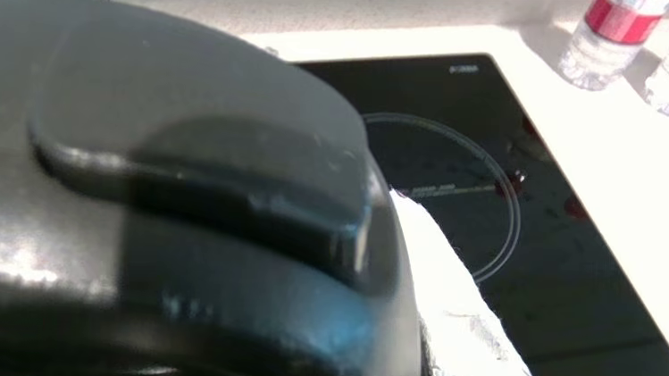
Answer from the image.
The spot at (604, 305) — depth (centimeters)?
48.0

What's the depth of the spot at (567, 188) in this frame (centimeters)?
55.9

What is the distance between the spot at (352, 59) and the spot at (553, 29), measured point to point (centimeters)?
26.5

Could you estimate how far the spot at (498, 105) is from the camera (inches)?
24.5

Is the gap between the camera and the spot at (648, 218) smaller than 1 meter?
yes

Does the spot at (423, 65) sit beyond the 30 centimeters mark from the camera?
yes

